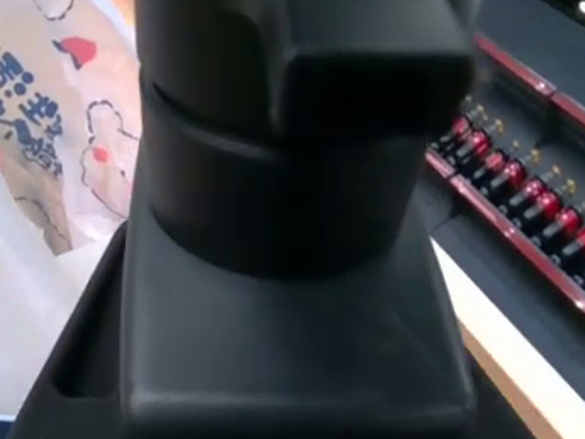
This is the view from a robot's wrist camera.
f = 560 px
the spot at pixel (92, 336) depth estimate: 8cm.
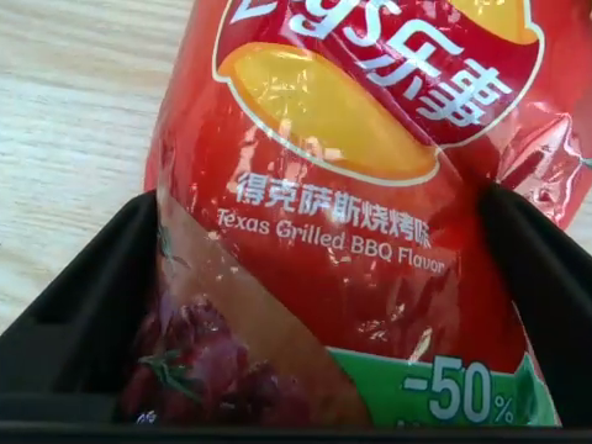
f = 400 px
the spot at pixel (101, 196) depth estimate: 15cm.
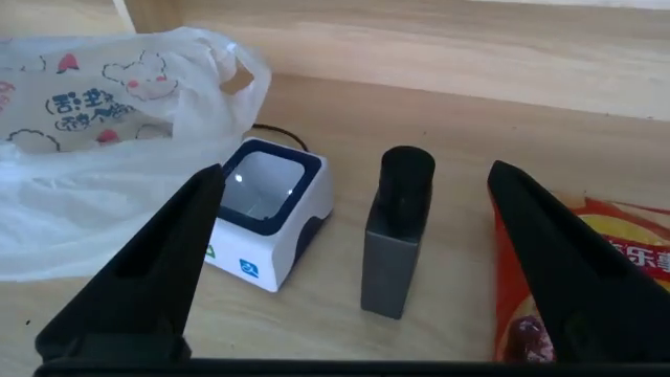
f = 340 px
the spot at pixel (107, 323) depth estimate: 6cm.
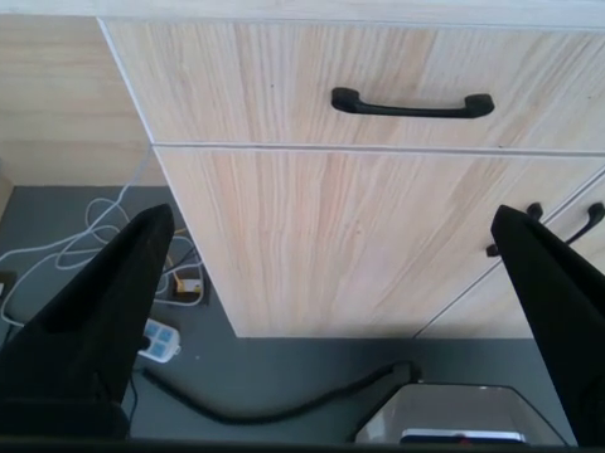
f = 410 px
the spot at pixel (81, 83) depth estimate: 88cm.
